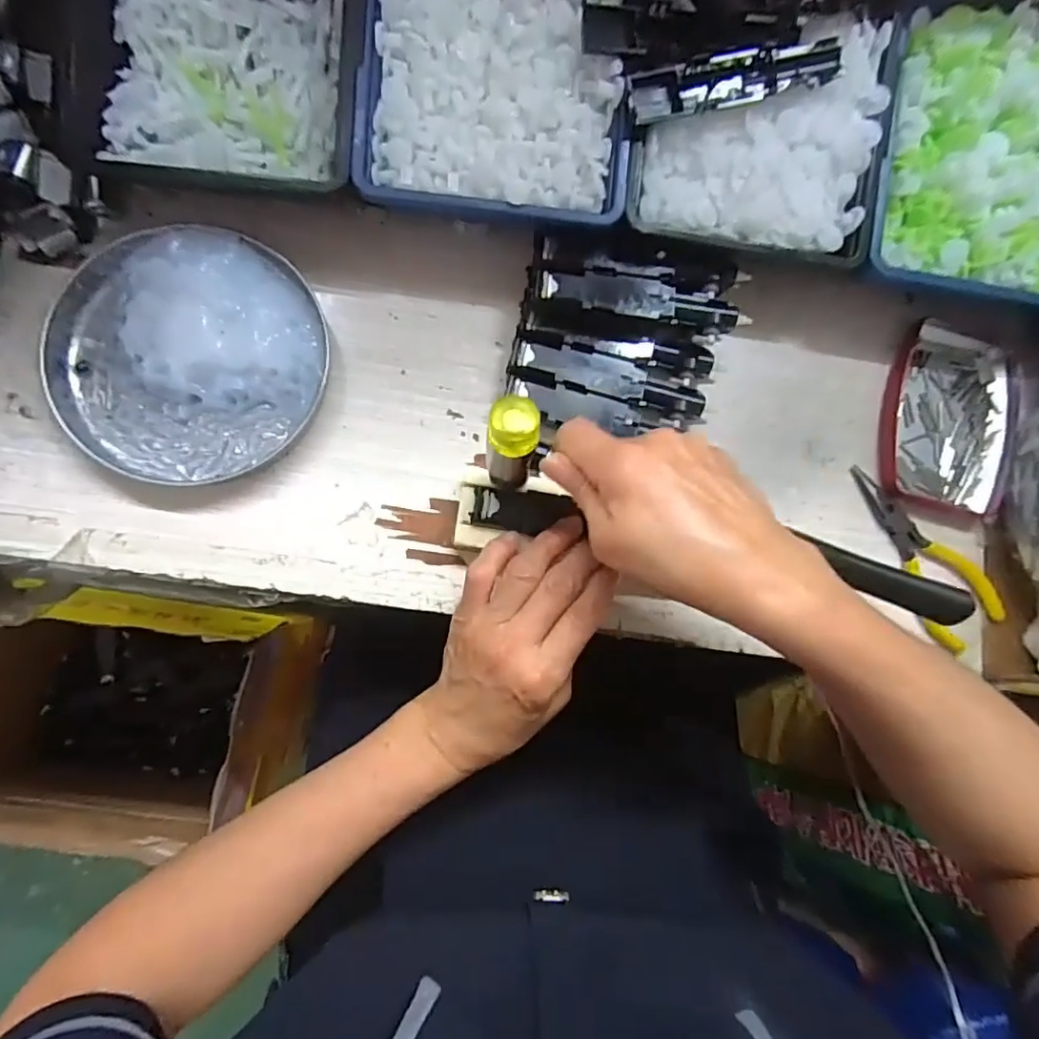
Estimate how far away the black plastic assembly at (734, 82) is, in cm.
31.5
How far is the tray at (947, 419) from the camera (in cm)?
38.8
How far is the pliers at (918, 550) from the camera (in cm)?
37.3
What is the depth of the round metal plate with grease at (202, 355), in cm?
32.8
